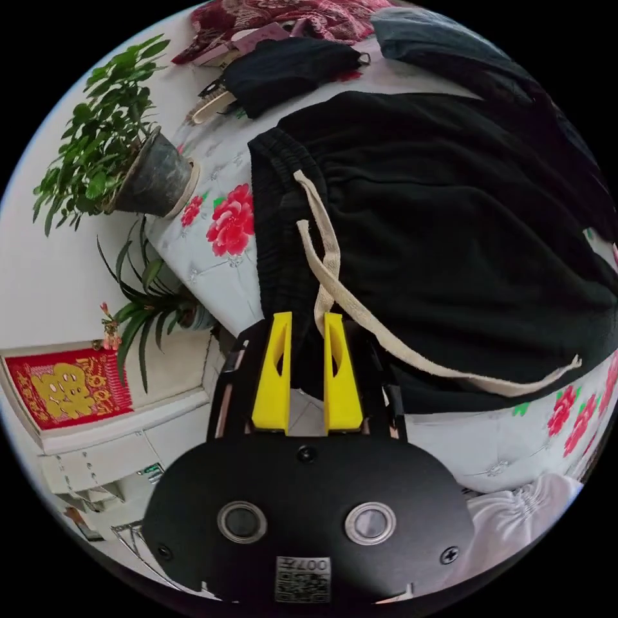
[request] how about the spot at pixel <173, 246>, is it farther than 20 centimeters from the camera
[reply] yes
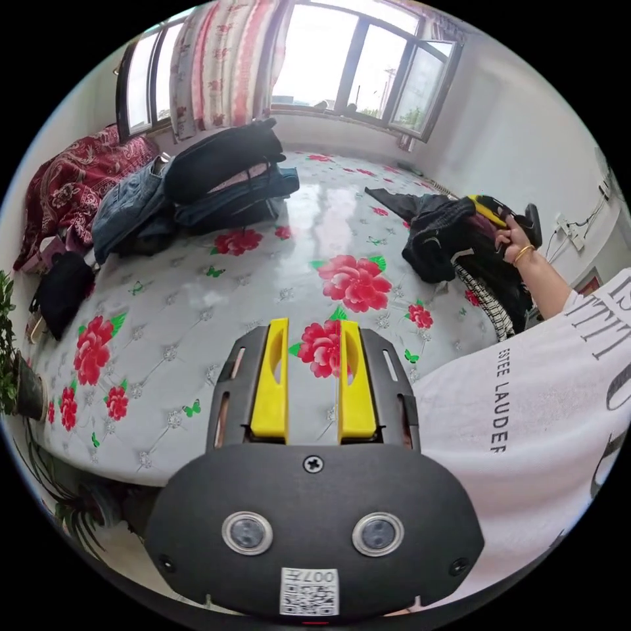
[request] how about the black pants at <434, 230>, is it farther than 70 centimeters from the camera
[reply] no
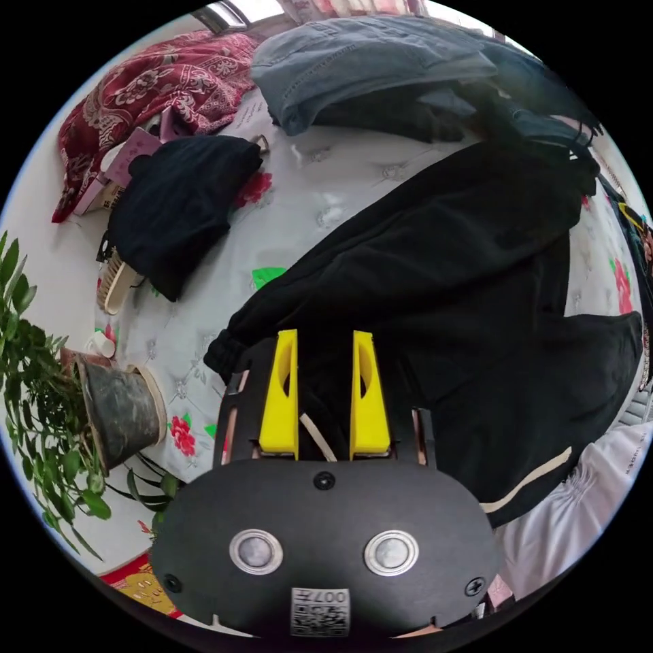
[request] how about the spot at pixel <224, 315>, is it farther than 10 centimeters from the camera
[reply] yes
